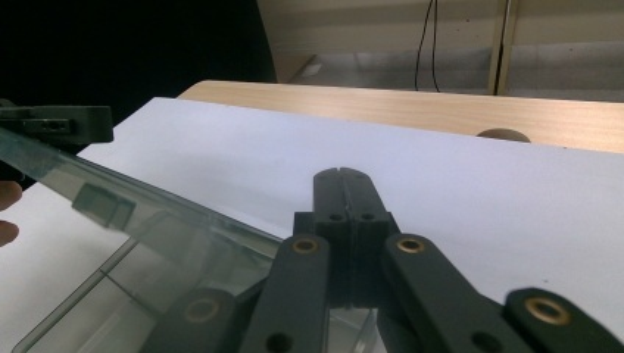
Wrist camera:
Prompt: How far into the scene is the point at 49,59, counting from the camera? No need to be exact. Reply in plain English.
Response: Roughly 74cm from the viewpoint.

Prompt: Of the point at 49,152 and the point at 247,55, which lies nearer to the camera? Reply in plain English.
Response: The point at 49,152 is closer to the camera.

Prompt: Looking at this photo, what's the depth of the point at 177,183? No need to be exact. Reply in plain English.
Response: Roughly 36cm.

Prompt: The point at 83,111 from the point at 247,55, distance? No need to be exact. Reply in plain English.
Response: Approximately 113cm.

Prompt: Compare the depth of the point at 122,161 and the point at 83,111; which is closer to the camera? Reply in plain English.
Response: The point at 83,111 is nearer.

Prompt: Camera distance of the point at 259,96? No need to be exact. Reply in plain English.
Response: Its depth is about 51cm.

